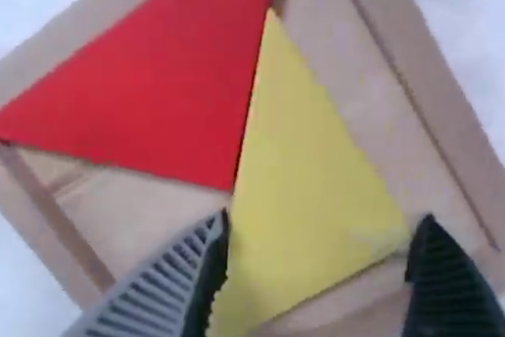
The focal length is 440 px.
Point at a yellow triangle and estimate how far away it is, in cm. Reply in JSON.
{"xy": [307, 197], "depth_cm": 11.6}
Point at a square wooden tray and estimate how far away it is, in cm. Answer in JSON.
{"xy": [38, 197], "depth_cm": 12.4}
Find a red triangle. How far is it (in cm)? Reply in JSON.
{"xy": [145, 100], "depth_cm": 11.2}
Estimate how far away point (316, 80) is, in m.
0.110
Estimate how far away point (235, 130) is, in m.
0.113
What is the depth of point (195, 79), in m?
0.110
